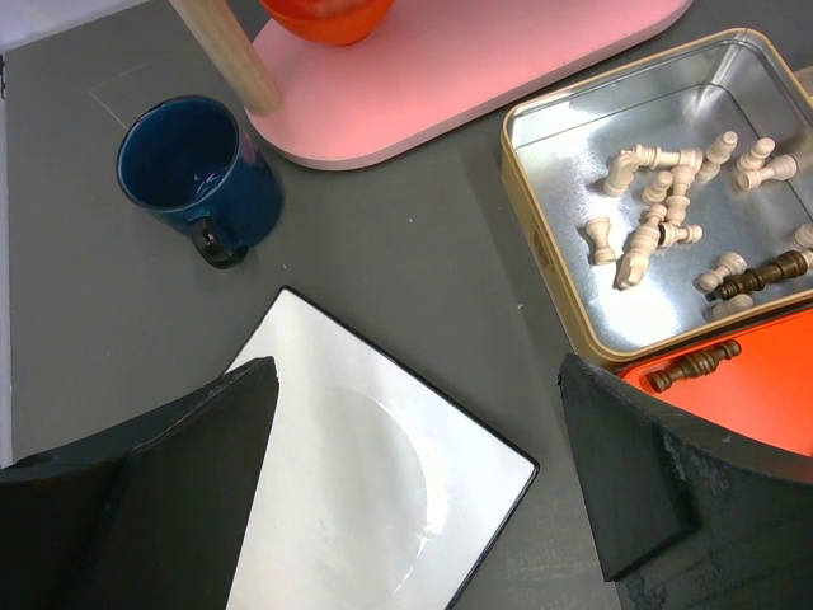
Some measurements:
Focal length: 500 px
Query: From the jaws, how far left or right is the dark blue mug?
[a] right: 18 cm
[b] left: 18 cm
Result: b
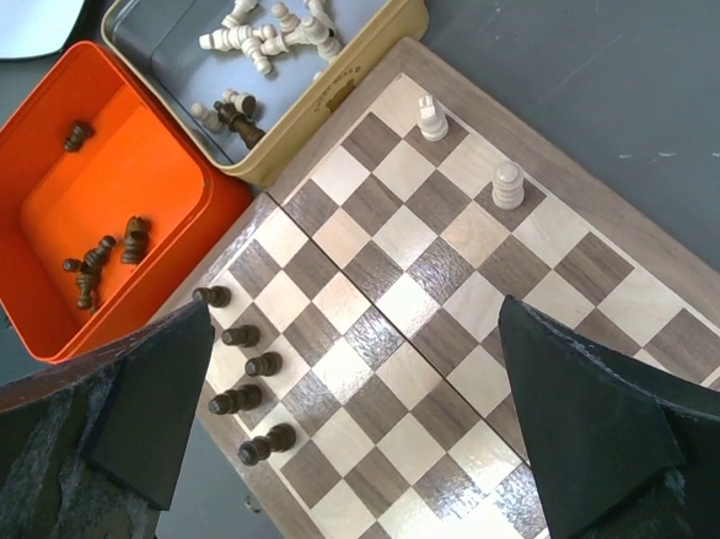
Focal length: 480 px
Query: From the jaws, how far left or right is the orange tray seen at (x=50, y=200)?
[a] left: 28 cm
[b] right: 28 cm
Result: a
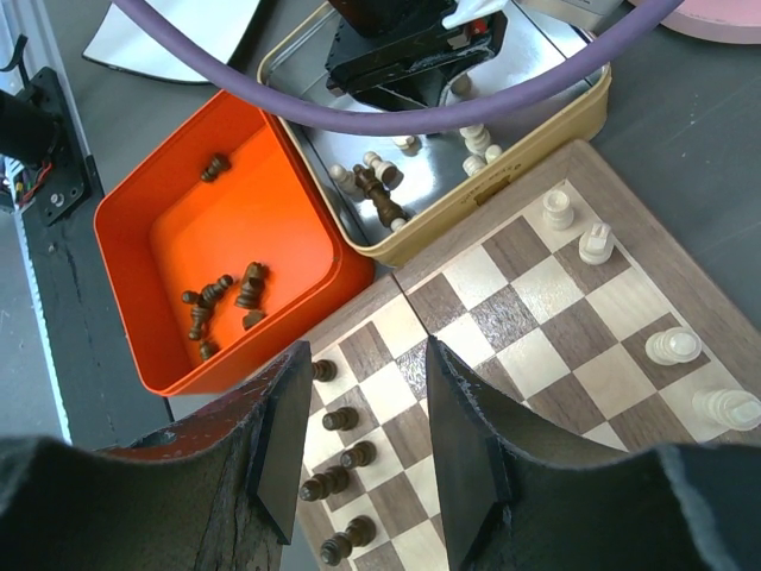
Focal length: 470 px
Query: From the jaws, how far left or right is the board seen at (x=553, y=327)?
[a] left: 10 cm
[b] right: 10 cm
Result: b
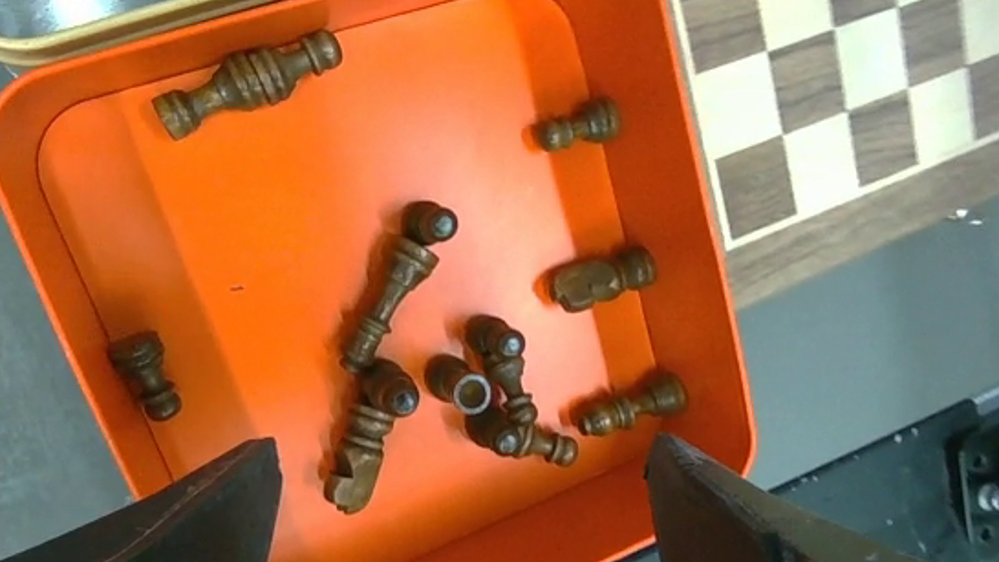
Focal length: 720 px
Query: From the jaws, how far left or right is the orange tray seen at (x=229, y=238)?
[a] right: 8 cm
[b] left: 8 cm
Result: b
